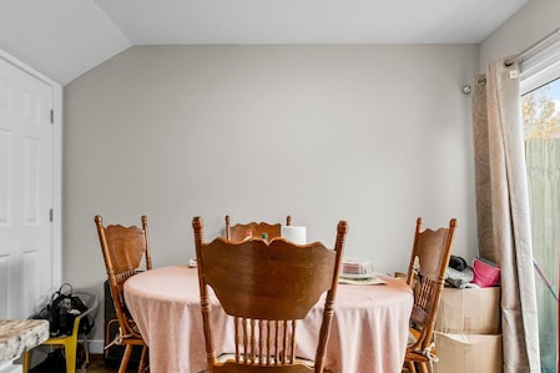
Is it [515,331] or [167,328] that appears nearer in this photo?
[167,328]

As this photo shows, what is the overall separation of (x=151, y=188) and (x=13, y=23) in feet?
4.58

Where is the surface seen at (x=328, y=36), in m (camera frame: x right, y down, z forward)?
(0.36, -1.13, 3.29)

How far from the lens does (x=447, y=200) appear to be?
334 cm

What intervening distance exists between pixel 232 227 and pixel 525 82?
218 cm

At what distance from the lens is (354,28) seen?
315 cm

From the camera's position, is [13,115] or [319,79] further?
[319,79]

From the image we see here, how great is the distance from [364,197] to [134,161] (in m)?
1.85

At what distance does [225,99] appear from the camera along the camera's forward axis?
3390mm

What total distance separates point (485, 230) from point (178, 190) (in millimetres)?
2299

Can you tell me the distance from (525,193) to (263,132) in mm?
1851

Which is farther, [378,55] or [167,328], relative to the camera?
[378,55]

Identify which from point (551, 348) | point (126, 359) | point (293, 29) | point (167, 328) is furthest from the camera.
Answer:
point (293, 29)

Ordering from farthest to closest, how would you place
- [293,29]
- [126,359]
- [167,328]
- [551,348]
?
[293,29]
[551,348]
[126,359]
[167,328]

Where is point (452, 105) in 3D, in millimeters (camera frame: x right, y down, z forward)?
(1339, -626, 3389)

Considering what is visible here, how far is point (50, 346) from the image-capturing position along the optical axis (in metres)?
2.84

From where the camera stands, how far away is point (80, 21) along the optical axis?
2821mm

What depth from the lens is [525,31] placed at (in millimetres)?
2838

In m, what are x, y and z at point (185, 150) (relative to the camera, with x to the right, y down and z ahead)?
(-0.76, -0.28, 3.35)

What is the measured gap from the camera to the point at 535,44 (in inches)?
103

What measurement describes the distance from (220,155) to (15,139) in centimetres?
141

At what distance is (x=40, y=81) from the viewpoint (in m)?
3.08

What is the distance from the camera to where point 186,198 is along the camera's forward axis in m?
3.32
